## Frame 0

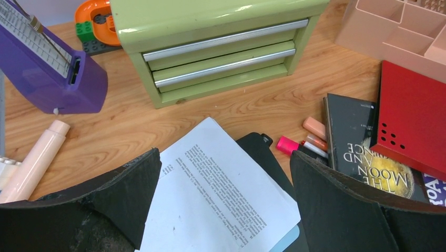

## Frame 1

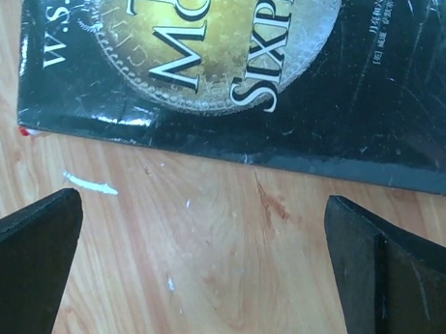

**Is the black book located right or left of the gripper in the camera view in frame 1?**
Right

